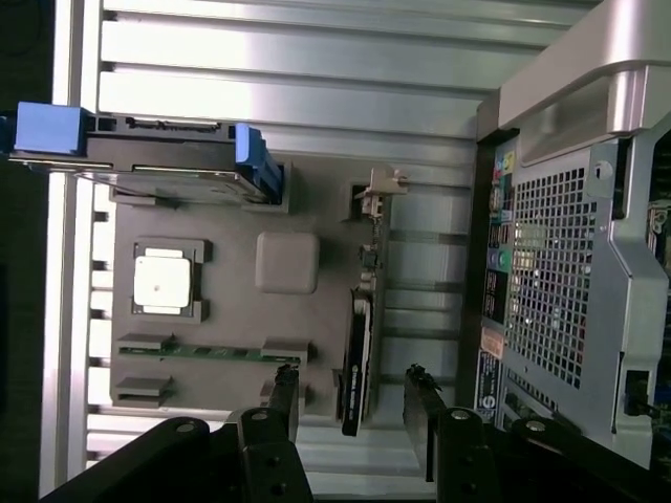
- ok so the spot at 181,56 and the spot at 358,366, which one is further away from the camera in this shot
= spot at 181,56
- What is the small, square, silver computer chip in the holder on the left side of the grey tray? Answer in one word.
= CPU
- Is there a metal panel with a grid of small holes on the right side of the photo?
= Yes, there is
- Kindly provide the distance between the spot at 65,92 and the spot at 274,70. Report lengths in m. Leave out the unit.
= 0.168
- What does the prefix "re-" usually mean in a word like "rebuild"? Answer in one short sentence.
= It usually means "again".
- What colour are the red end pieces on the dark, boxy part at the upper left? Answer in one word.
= Blue
- Estimate the extra distance from the camera to the spot at 495,191 compared with the spot at 239,131. Report lengths in m. Leave out the unit.
= 0.140
- How far is the spot at 495,191 to the spot at pixel 359,345, in m? Leave out the unit.
= 0.157
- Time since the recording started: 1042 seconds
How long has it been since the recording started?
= 1042 seconds
